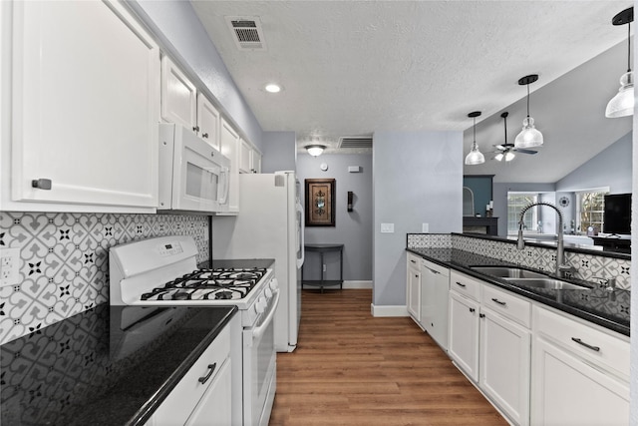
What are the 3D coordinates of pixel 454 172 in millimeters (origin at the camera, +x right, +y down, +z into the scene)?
(1819, -550, 3742)

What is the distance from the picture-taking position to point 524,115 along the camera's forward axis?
479 centimetres

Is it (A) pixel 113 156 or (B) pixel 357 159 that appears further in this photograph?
(B) pixel 357 159

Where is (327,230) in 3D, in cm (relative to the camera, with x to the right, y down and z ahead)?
(16, 33, 517)

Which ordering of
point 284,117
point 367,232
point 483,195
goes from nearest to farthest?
point 284,117 < point 367,232 < point 483,195

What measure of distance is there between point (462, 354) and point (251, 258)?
1.98m

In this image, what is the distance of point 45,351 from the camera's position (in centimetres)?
86

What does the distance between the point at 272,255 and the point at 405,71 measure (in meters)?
1.98

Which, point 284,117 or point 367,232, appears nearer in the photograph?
point 284,117

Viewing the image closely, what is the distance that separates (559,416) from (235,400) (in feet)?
5.12

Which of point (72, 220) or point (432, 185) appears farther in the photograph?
point (432, 185)

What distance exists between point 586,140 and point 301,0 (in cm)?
705

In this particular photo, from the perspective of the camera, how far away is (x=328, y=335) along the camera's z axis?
310 cm

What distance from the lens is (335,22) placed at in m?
1.67

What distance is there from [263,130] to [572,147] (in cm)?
662

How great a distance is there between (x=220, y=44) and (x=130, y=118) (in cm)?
112

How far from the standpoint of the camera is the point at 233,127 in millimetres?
2471

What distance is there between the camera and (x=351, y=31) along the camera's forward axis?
175 cm

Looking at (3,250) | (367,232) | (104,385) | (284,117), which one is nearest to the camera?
(104,385)

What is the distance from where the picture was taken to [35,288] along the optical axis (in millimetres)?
977

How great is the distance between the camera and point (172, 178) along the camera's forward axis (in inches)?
49.6

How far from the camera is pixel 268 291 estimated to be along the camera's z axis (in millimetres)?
1791

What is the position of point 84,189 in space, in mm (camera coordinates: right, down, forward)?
(-702, -72, 832)
